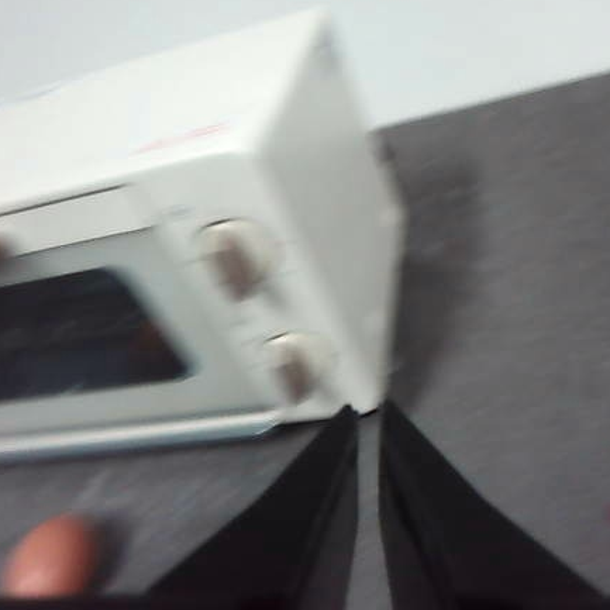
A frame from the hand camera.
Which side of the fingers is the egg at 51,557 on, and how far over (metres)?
0.172 m left
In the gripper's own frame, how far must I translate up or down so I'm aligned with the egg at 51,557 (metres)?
0.201 m down
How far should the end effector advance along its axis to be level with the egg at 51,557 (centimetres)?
16.5 cm
